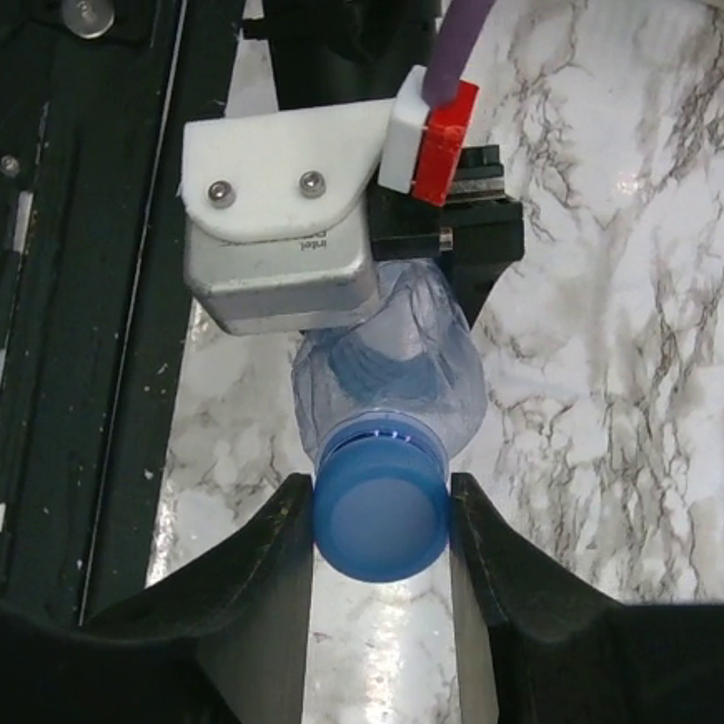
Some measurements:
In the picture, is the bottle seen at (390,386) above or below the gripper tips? Above
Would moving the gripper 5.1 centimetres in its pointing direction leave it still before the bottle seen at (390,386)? No
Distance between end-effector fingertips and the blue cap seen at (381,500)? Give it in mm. 12 millimetres
